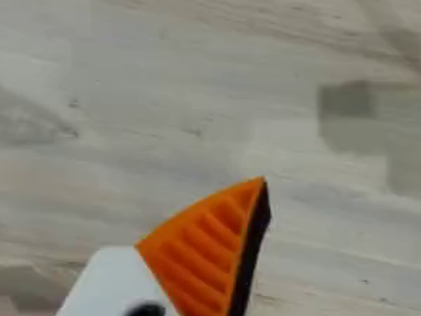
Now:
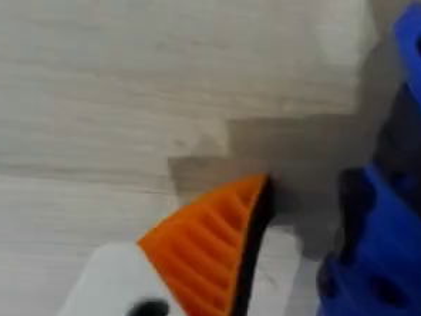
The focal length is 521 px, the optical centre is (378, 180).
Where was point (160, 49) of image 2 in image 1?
out of view
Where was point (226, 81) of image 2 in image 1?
out of view
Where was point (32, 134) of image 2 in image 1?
[393, 31]
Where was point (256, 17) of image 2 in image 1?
out of view
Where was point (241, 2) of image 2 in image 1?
out of view
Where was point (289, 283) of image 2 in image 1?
out of view
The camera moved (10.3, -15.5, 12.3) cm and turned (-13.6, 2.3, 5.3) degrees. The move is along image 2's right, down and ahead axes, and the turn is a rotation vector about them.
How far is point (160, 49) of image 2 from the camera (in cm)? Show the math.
Match in image 1: out of view, so can't triangulate
Depth by eye ≈ 16.3 cm
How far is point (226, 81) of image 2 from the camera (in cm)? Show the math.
Match in image 1: out of view, so can't triangulate
Depth by eye ≈ 17.1 cm
